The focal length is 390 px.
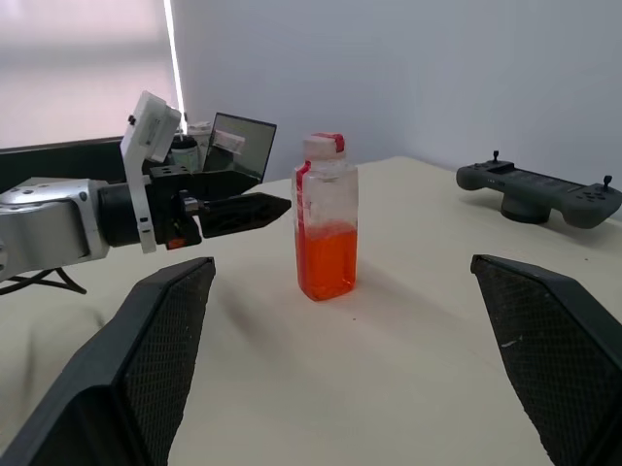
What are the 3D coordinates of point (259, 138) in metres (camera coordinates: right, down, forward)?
(-0.123, -0.261, 1.047)

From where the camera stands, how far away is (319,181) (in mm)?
346

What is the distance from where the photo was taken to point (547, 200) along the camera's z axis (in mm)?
497

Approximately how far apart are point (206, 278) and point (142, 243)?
0.22 m

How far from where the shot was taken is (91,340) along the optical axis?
0.06 m

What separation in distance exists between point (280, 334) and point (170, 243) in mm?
123

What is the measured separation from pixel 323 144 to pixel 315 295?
147 mm

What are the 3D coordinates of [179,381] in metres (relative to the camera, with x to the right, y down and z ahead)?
(-0.025, 0.030, 0.076)

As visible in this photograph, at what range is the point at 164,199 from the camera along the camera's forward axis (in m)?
0.30

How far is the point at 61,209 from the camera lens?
272 mm

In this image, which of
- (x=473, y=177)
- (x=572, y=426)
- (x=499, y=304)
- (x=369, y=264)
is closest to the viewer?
(x=572, y=426)

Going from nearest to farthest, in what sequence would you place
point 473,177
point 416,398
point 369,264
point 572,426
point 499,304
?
point 572,426
point 499,304
point 416,398
point 369,264
point 473,177

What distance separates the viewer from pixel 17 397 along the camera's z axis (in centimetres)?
28.7

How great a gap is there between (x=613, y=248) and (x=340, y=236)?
0.36 metres

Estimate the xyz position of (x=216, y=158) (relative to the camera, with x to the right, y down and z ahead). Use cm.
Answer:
(-27.2, -23.3, 119.1)

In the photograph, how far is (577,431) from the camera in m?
0.07

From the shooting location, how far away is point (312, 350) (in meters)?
0.32

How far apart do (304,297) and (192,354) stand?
30.9 cm

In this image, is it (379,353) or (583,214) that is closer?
(379,353)

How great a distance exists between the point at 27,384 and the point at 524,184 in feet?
1.98

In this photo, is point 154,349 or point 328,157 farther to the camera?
point 328,157

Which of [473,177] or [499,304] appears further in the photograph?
[473,177]

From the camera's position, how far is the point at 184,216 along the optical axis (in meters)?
0.31
